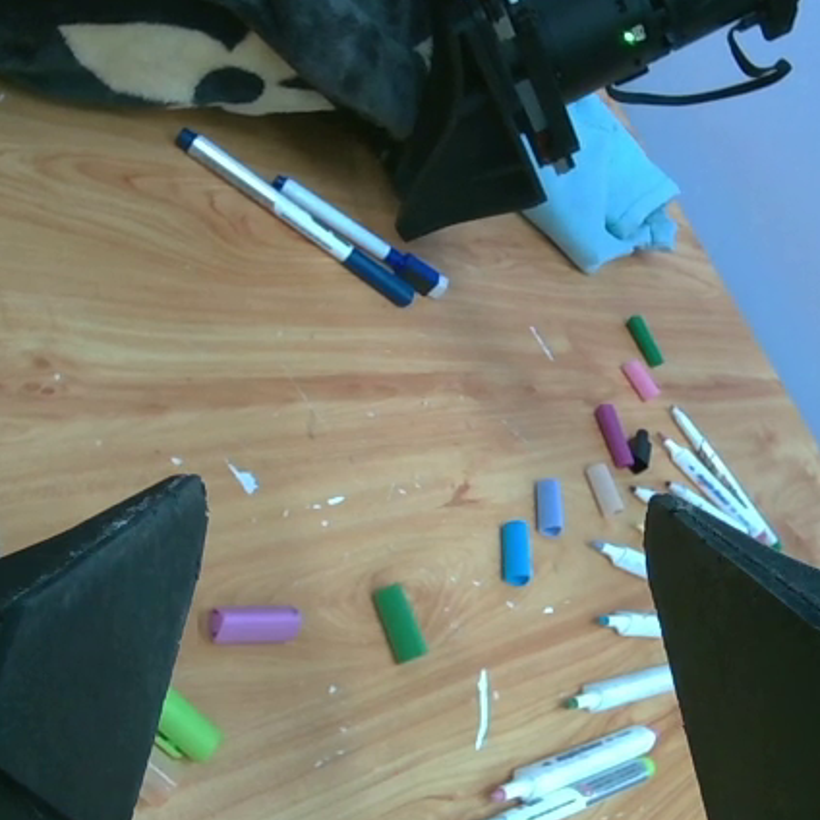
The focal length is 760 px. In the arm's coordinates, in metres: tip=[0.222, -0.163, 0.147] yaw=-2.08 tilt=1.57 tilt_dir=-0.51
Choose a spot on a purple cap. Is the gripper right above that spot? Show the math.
Purple cap: pixel (231, 625)
Going straight down, the gripper lands at: (154, 695)
Gap right in the image ≈ 0.017 m
Gap up in the image ≈ 0.025 m
Image right, in the arm's axes = (cos(yaw), sin(yaw)) = (cos(-2.08), sin(-2.08)) = (-0.487, -0.873)
Image up, in the arm's axes = (-sin(yaw), cos(yaw)) = (0.873, -0.487)
Move = gap right × image right + gap up × image up = 0.017 × (-0.487, -0.873) + 0.025 × (0.873, -0.487) = (0.014, -0.027) m
Target = tip + move = (0.222, -0.163) + (0.014, -0.027) = (0.236, -0.190) m
Distance to move = √(0.014² + (-0.027)²) = 0.030 m
Lined up (within 0.02 m)? 0.030 ≥ 0.02, so no
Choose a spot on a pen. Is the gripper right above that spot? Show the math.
Pen: pixel (202, 147)
Going straight down, the gripper lands at: (154, 695)
Gap right in the image ≈ -0.049 m (measured in the arm's xy plane; from this camera angle, the point appears right of the landing spot)
Gap up in the image ≈ 0.249 m
Image right, in the arm's axes = (cos(yaw), sin(yaw)) = (cos(-2.08), sin(-2.08)) = (-0.487, -0.873)
Image up, in the arm's axes = (-sin(yaw), cos(yaw)) = (0.873, -0.487)
Move = gap right × image right + gap up × image up = -0.049 × (-0.487, -0.873) + 0.249 × (0.873, -0.487) = (0.241, -0.078) m
Target = tip + move = (0.222, -0.163) + (0.241, -0.078) = (0.463, -0.241) m
Distance to move = √(0.241² + (-0.078)²) = 0.253 m
Lined up (within 0.02 m)? 0.253 ≥ 0.02, so no
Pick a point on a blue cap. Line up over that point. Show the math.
Blue cap: pixel (515, 534)
Going straight down, the gripper lands at: (154, 695)
Gap right in the image ≈ 0.151 m
Gap up in the image ≈ 0.112 m
Image right, in the arm's axes = (cos(yaw), sin(yaw)) = (cos(-2.08), sin(-2.08)) = (-0.487, -0.873)
Image up, in the arm's axes = (-sin(yaw), cos(yaw)) = (0.873, -0.487)
Move = gap right × image right + gap up × image up = 0.151 × (-0.487, -0.873) + 0.112 × (0.873, -0.487) = (0.024, -0.186) m
Target = tip + move = (0.222, -0.163) + (0.024, -0.186) = (0.246, -0.349) m
Distance to move = √(0.024² + (-0.186)²) = 0.188 m
Lined up already (within 0.02 m)? 0.188 ≥ 0.02, so no
